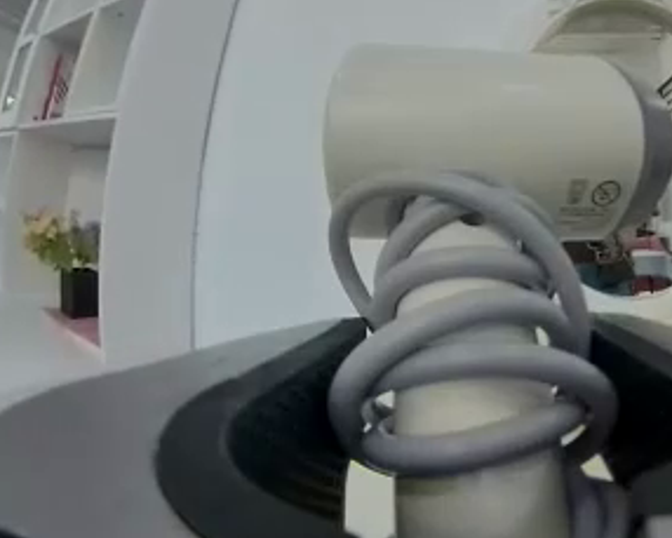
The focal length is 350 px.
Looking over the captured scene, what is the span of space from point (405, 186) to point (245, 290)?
0.818 meters

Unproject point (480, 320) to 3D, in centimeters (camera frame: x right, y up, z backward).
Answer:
(3.3, -1.4, -8.3)

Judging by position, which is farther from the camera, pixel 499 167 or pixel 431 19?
pixel 431 19

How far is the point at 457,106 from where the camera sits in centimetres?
9.5

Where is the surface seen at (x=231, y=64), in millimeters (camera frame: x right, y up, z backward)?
(-313, 513, -875)

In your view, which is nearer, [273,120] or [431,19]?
[431,19]

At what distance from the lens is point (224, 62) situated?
0.885 m

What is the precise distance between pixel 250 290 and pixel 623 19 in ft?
3.339

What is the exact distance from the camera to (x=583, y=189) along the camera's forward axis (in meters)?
0.091

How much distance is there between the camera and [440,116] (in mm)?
97

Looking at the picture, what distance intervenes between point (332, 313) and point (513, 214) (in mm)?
703

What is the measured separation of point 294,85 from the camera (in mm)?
784

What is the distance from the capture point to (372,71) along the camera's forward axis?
0.104m

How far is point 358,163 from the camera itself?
10.9cm

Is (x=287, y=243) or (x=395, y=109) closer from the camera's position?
(x=395, y=109)

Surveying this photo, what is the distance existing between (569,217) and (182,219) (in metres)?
0.922

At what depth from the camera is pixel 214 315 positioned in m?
0.931
